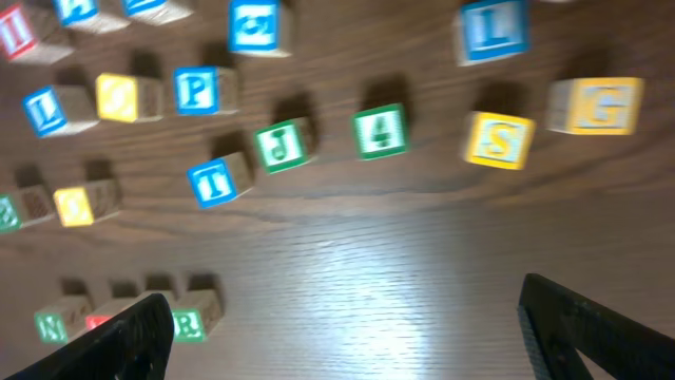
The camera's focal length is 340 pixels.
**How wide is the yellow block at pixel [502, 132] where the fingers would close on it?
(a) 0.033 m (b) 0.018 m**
a

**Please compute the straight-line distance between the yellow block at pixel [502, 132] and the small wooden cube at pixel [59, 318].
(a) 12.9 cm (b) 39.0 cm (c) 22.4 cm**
b

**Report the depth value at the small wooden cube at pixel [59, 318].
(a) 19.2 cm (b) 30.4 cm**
b

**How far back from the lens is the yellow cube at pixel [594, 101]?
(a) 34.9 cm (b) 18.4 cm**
b

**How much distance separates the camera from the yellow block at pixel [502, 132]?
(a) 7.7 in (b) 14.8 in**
a

